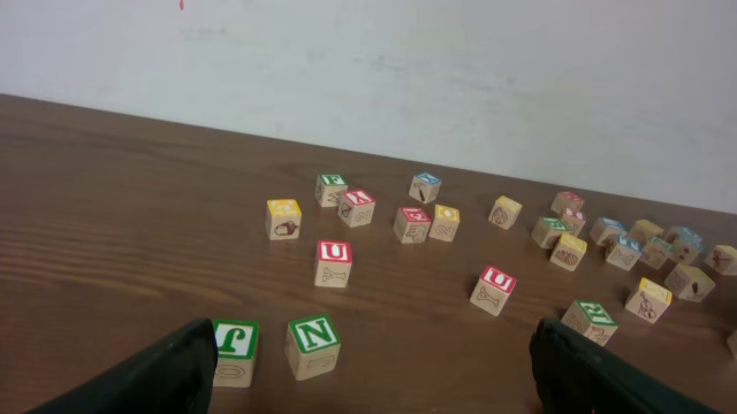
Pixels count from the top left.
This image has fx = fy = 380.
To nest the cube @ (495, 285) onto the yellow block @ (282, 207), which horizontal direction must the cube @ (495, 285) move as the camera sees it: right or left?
Left.

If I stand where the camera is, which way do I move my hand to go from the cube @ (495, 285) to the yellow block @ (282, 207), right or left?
Left.

